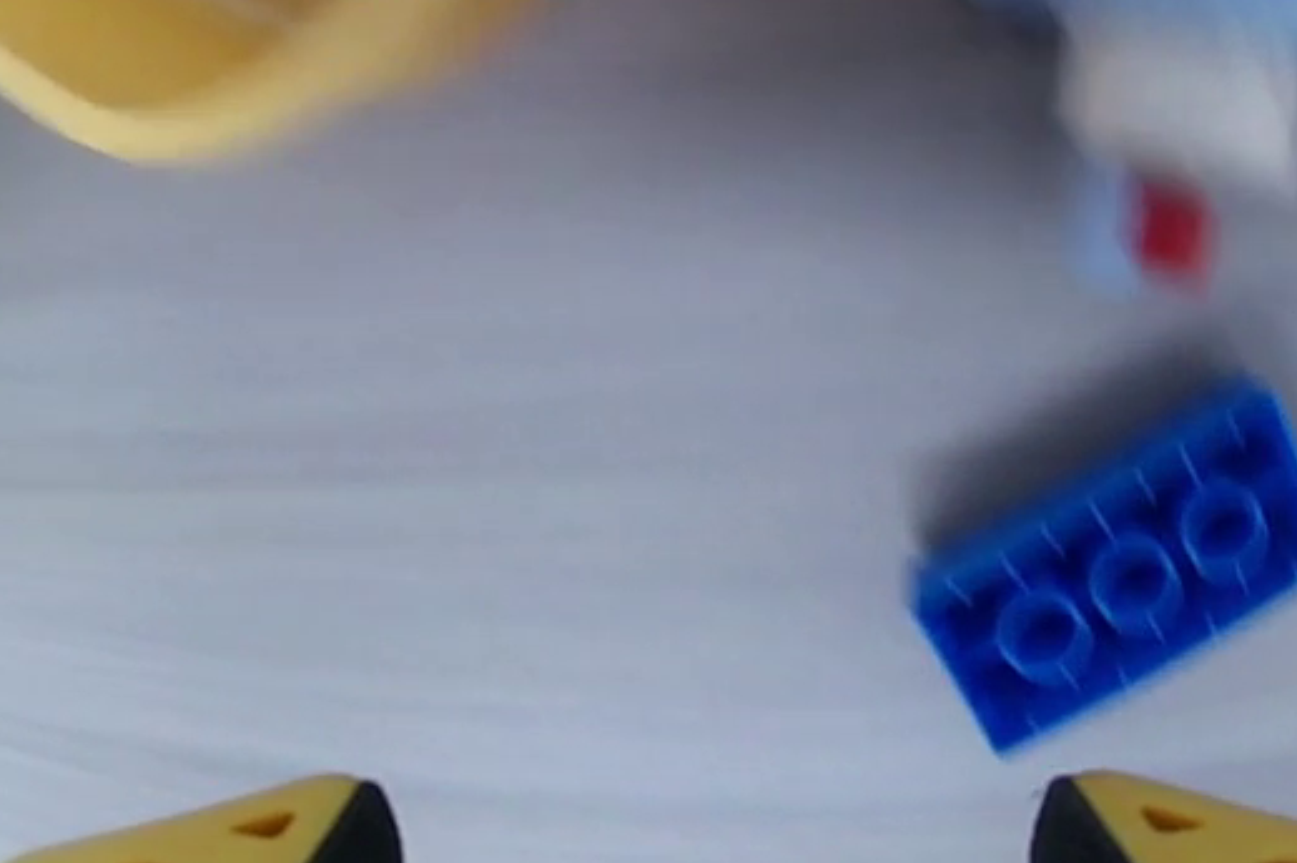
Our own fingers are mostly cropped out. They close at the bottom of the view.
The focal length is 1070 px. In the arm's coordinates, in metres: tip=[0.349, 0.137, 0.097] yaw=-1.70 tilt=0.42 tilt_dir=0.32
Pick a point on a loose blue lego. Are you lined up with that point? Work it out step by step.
Loose blue lego: pixel (1122, 563)
Spot straight below the gripper: (848, 554)
Error right in the picture ≈ 0.044 m
Error up in the picture ≈ 0.005 m
Picture right, in the arm's axes = (cos(yaw), sin(yaw)) = (cos(-1.70), sin(-1.70)) = (-0.129, -0.992)
Picture up, in the arm's axes = (-sin(yaw), cos(yaw)) = (0.992, -0.129)
Move = error right * picture right + error up * picture up = 0.044 * (-0.129, -0.992) + 0.005 * (0.992, -0.129) = (-0.001, -0.044) m
Target = tip + move = (0.349, 0.137) + (-0.001, -0.044) = (0.348, 0.093) m
Distance to move = sqrt((-0.001)^2 + (-0.044)^2) = 0.044 m
Lined up (within 0.02 m)? 0.044 >= 0.02, so no
